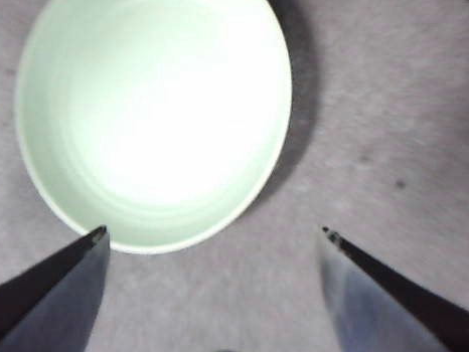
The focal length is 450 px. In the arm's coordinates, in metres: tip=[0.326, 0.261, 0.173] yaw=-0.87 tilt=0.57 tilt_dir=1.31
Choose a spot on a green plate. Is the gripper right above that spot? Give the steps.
Green plate: at (153, 89)
Where the gripper would land: (304, 213)
Gap right in the picture ≈ -0.105 m
Gap up in the picture ≈ 0.085 m
Picture right, in the arm's axes = (cos(yaw), sin(yaw)) = (cos(-0.87), sin(-0.87)) = (0.645, -0.764)
Picture up, in the arm's axes = (-sin(yaw), cos(yaw)) = (0.764, 0.645)
Move = gap right × picture right + gap up × picture up = -0.105 × (0.645, -0.764) + 0.085 × (0.764, 0.645) = (-0.003, 0.135) m
Target = tip + move = (0.326, 0.261) + (-0.003, 0.135) = (0.323, 0.396) m
Length of the move = √((-0.003)² + 0.135²) = 0.135 m
Lined up (within 0.02 m)? 0.135 ≥ 0.02, so no
